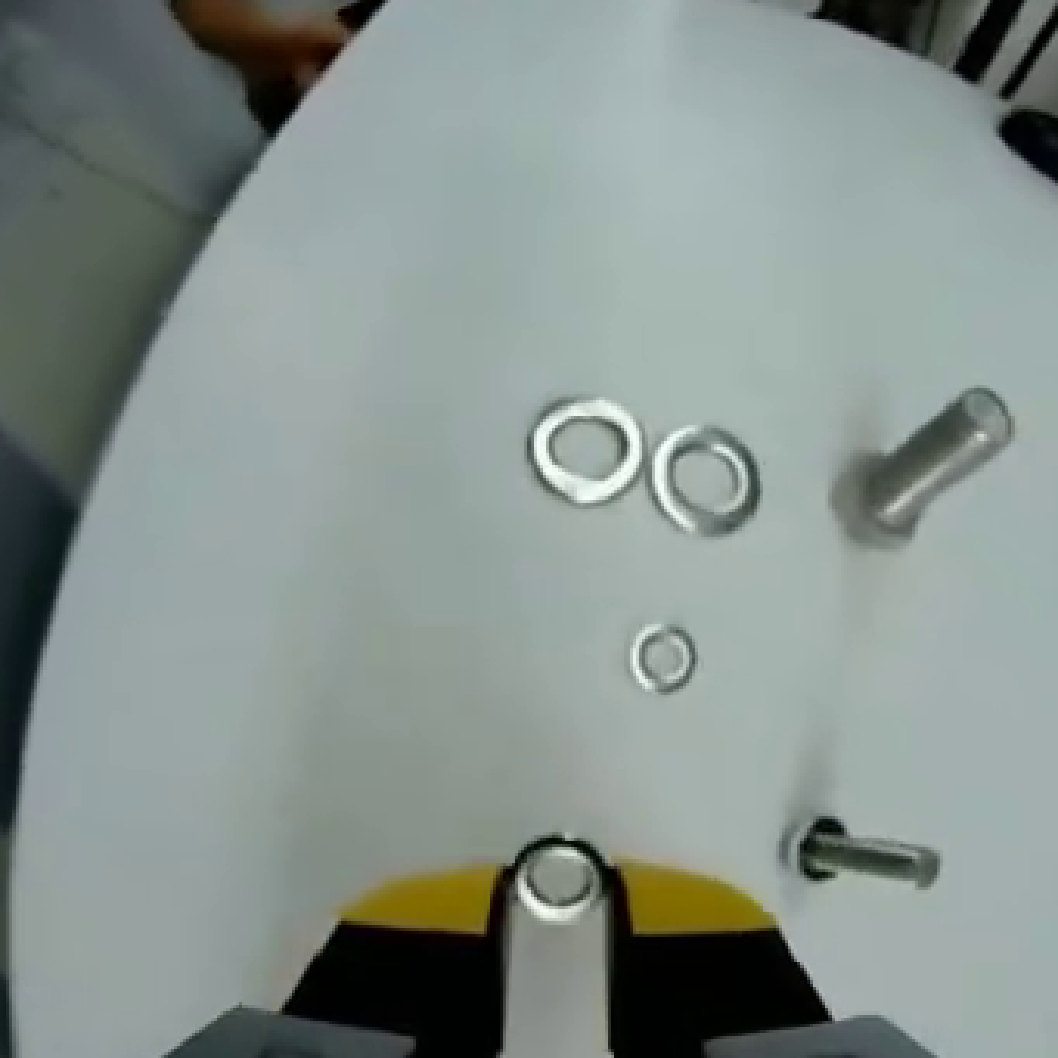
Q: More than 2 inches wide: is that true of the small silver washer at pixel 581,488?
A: no
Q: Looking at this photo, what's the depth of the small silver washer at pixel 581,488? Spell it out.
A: eight inches
